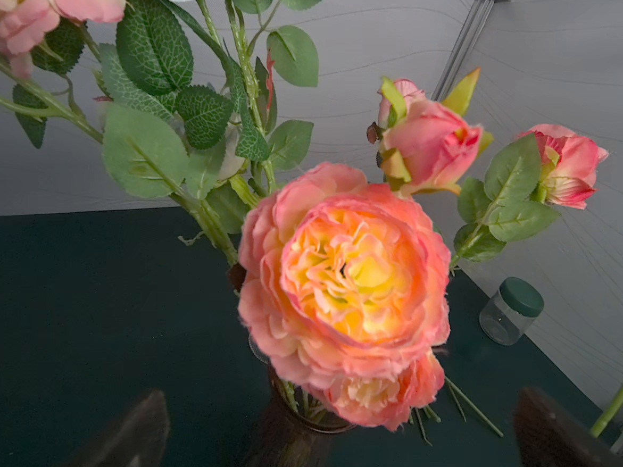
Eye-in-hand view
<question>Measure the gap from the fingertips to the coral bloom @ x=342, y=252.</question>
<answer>4.9 centimeters, roughly.</answer>
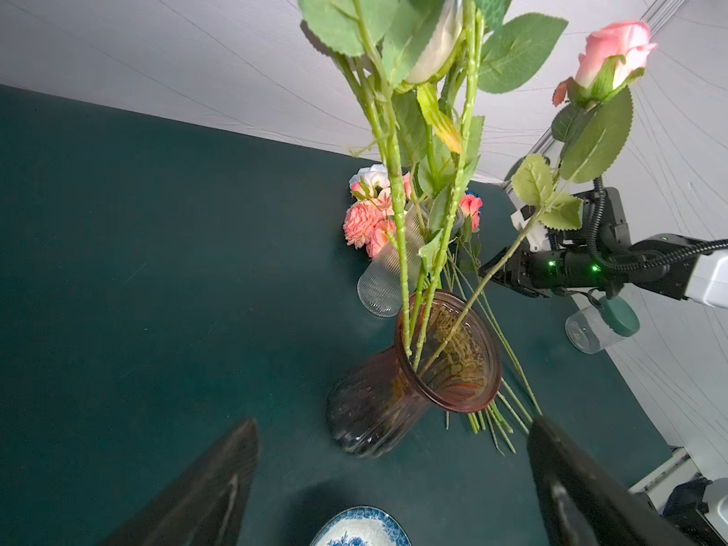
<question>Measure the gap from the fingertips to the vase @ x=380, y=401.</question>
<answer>20.6 centimeters, roughly.</answer>
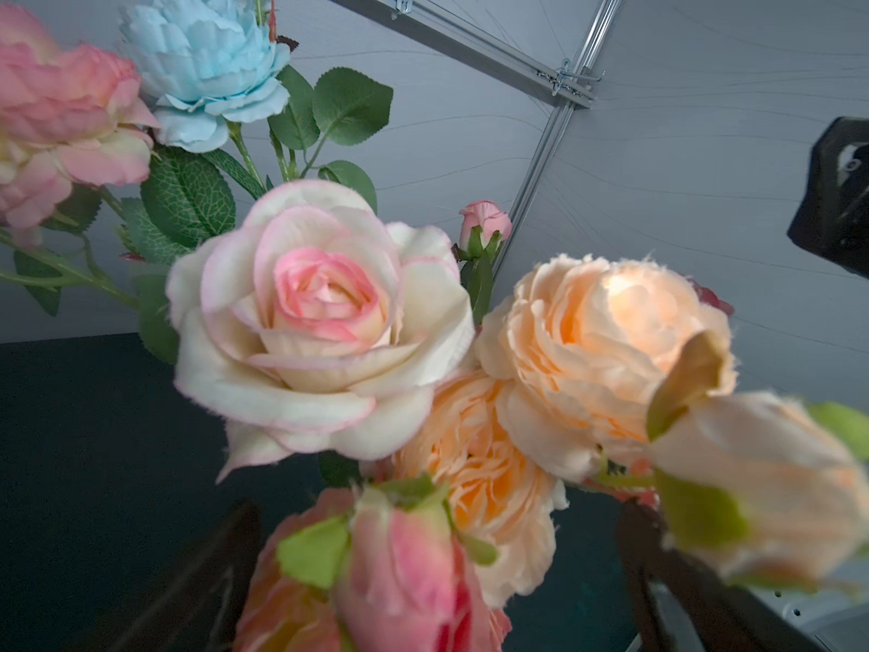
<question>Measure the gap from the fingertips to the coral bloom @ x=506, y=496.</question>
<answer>2.3 centimeters, roughly.</answer>
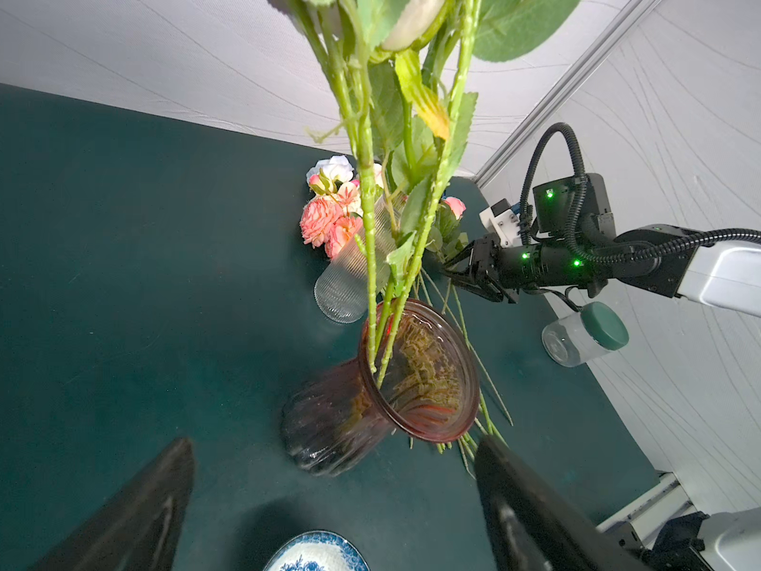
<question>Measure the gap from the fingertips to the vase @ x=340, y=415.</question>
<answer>18.6 centimeters, roughly.</answer>
